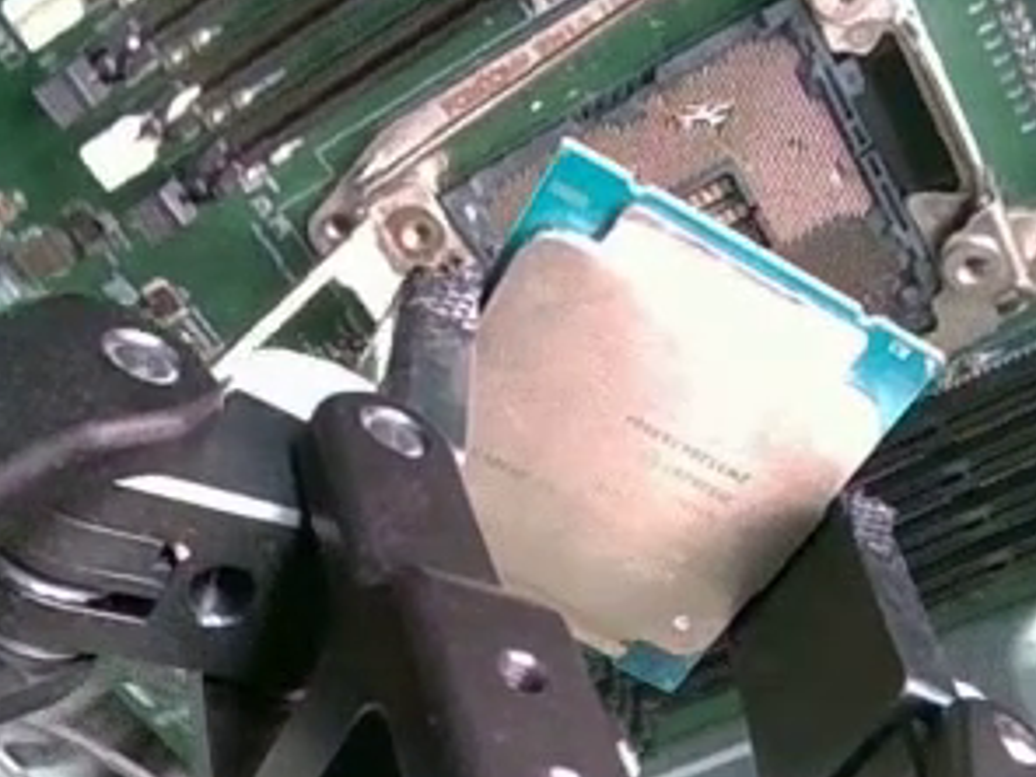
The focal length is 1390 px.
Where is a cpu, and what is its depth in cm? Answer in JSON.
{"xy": [691, 400], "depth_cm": 14.4}
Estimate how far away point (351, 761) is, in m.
0.09
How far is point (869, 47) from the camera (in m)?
0.19
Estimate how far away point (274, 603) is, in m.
0.11
